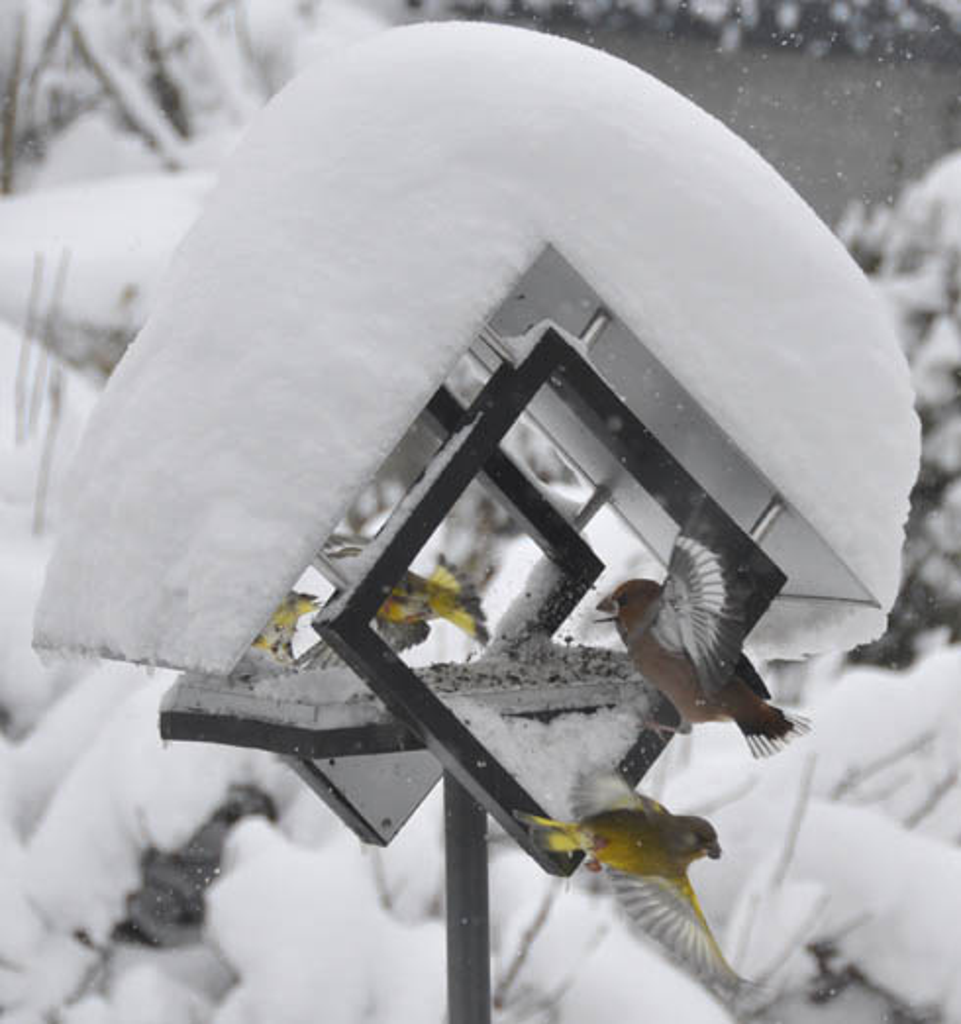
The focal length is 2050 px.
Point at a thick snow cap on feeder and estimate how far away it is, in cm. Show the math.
Location: (412, 291)
Edge pixels: (91, 424), (836, 244)
Span in pixels = sqrt((836 - 91)^2 + (424 - 244)^2) = 766 px
True span ≈ 52.6 cm
Depth = focal length * true span / span in pixels = 2050 * 52.6 / 766 = 140.8 cm
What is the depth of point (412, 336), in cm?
135.2
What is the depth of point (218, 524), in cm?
134.0
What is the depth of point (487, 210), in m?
1.381
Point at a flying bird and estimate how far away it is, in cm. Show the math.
Location: (646, 868)
Edge pixels: (577, 785), (744, 985)
Span in pixels = sqrt((744 - 577)^2 + (985 - 785)^2) = 261 px
True span ≈ 18.4 cm
Depth = focal length * true span / span in pixels = 2050 * 18.4 / 261 = 144.5 cm
